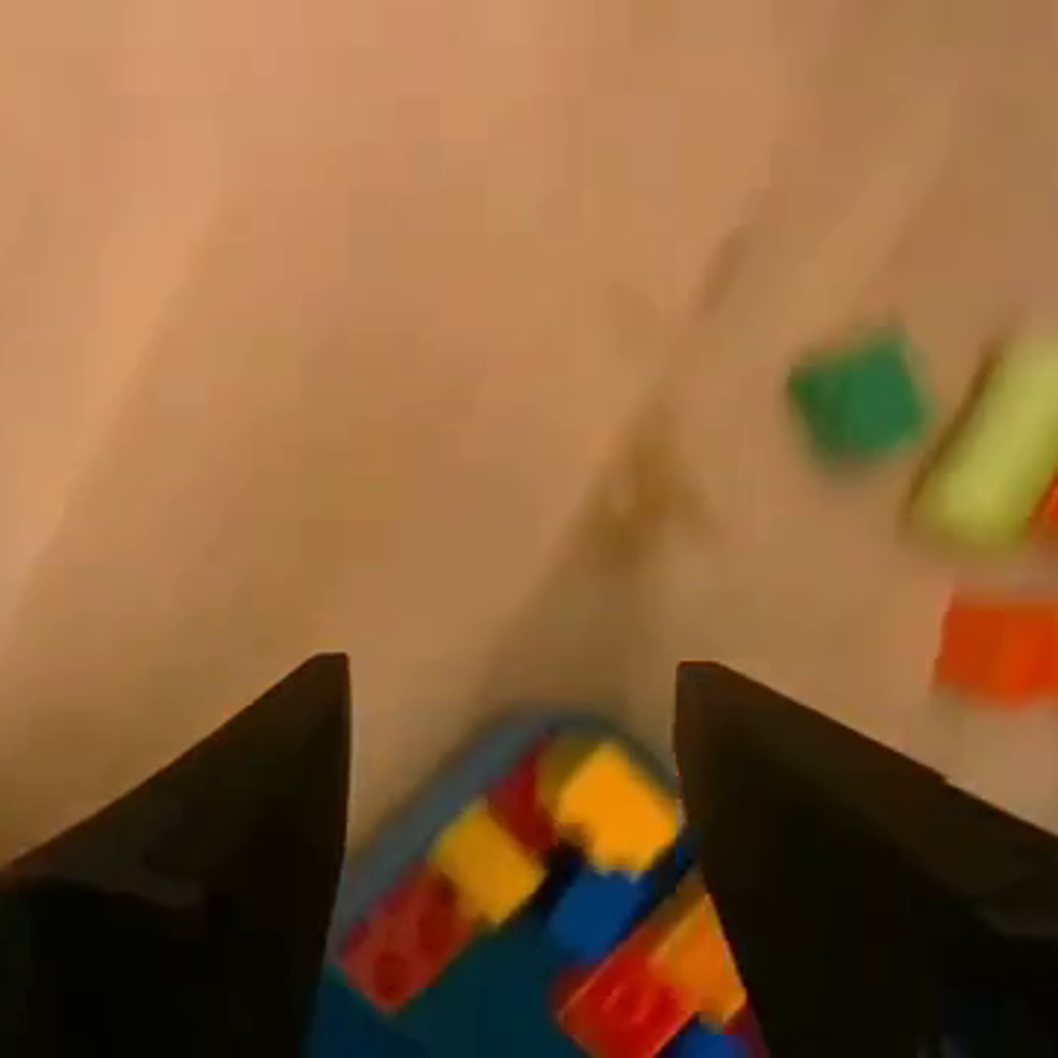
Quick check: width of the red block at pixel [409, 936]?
1 inch
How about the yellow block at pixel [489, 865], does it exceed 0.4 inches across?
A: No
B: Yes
B
